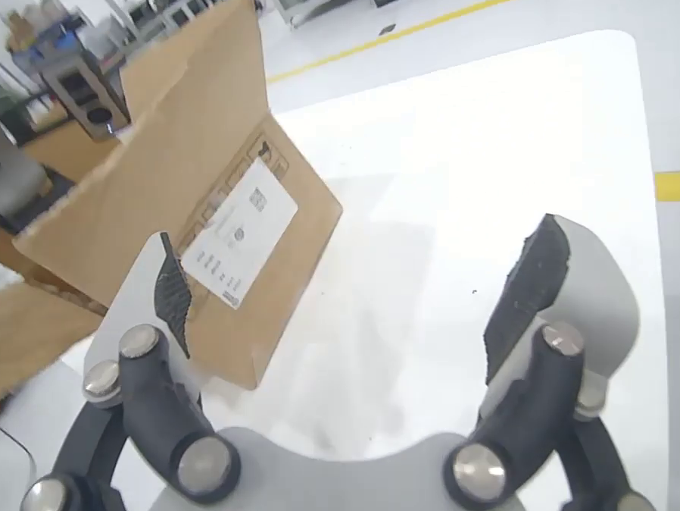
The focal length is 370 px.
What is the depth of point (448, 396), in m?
0.267
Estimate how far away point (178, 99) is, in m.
0.269
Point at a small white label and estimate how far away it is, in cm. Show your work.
Pixel: (244, 236)
Opposite edges: (205, 287), (283, 185)
Span in the image = √((283 − 205)² + (287 − 185)²) = 128 px
Real span ≈ 12.7 cm
Distance from the camera = focal length × real span / span in the image = 370 × 12.7 / 128 = 36.7 cm
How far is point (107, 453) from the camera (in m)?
0.072
